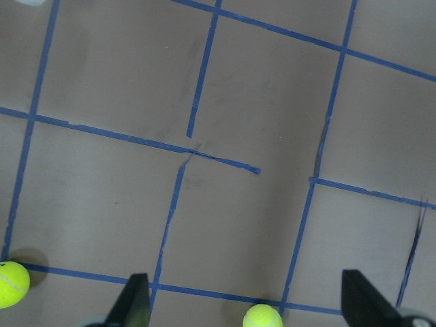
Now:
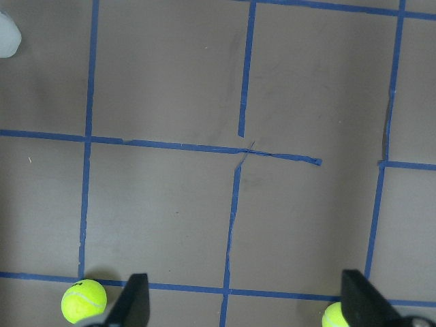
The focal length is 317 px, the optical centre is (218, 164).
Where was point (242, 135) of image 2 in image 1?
[190, 136]
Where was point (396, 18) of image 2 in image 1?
[339, 53]
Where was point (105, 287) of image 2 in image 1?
[30, 271]
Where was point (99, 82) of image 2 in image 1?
[53, 62]
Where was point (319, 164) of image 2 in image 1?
[257, 173]
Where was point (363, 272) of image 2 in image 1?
[285, 277]
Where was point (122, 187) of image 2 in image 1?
[62, 170]
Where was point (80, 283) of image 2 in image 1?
[3, 264]
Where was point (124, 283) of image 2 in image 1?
[50, 269]
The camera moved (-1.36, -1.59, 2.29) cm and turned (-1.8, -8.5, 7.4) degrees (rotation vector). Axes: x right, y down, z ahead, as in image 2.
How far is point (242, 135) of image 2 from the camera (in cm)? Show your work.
In image 1: (190, 136)
Lens distortion: small
Without the rotation = (190, 136) rotated by (1.8, 8.5, -7.4) degrees = (233, 127)
Parallax in x = 233 - 242 = -9 px, too small to triangulate
Estimated depth ≈ 50.8 cm
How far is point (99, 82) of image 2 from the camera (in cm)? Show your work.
In image 1: (53, 62)
Lens distortion: small
Without the rotation = (53, 62) rotated by (1.8, 8.5, -7.4) degrees = (96, 76)
Parallax in y = 76 - 82 = -6 px, too small to triangulate
Estimated depth ≈ 49.7 cm
